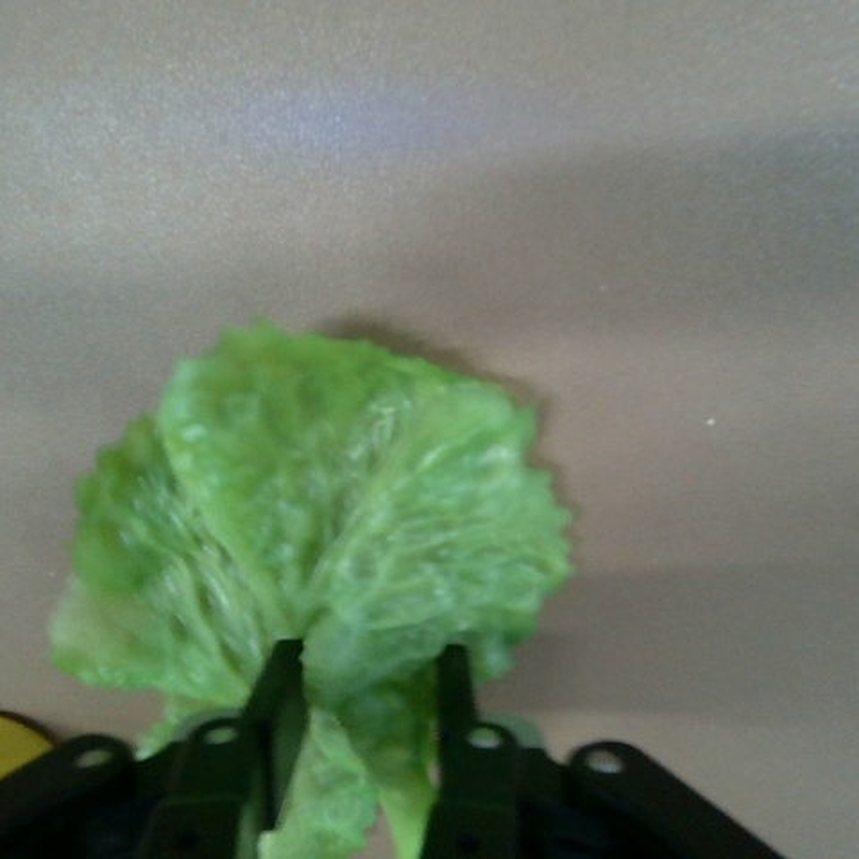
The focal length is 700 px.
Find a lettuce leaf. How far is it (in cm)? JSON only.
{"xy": [330, 493], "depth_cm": 13.4}
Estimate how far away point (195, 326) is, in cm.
14.3
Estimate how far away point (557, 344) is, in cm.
13.3
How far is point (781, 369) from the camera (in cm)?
12.9
